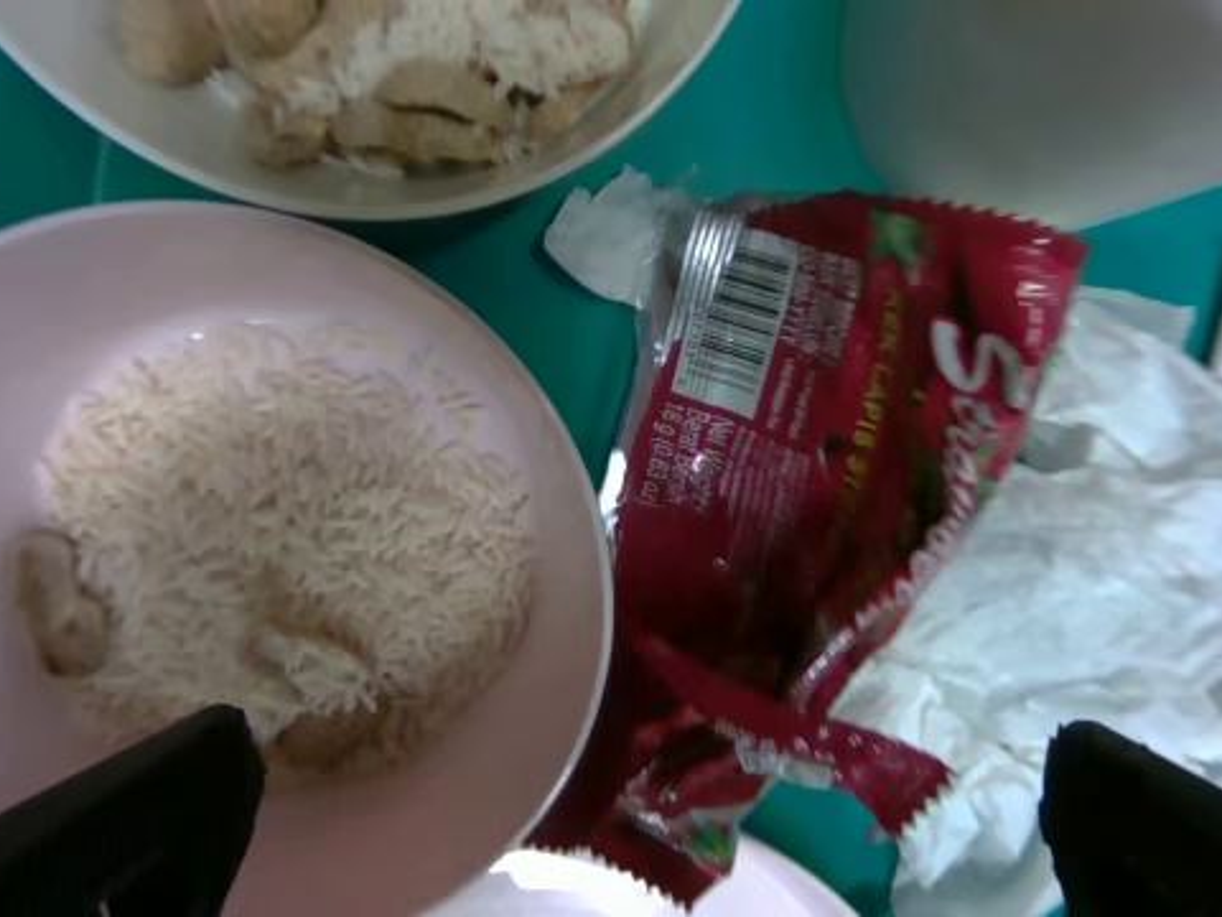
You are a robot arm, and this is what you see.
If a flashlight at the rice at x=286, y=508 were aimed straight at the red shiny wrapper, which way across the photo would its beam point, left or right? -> Right.
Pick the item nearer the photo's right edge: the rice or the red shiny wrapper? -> The red shiny wrapper.
